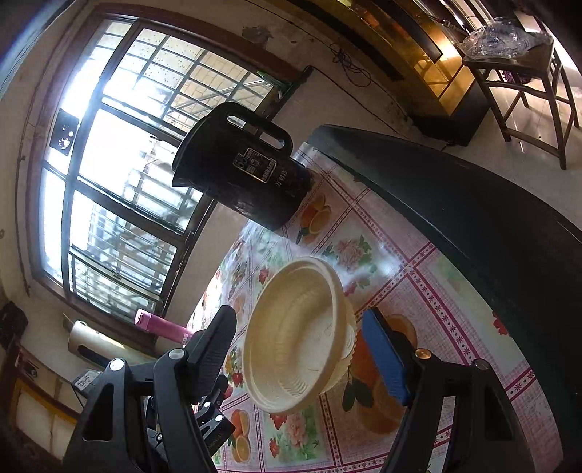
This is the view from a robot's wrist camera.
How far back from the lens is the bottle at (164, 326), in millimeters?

roughly 629 mm

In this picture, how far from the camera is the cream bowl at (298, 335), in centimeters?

roughly 23.2 cm

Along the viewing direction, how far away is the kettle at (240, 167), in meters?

roughly 0.347 m

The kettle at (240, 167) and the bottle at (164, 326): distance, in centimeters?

roughly 59.9 cm

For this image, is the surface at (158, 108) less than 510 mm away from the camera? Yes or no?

no

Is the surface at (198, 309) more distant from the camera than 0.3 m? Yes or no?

yes

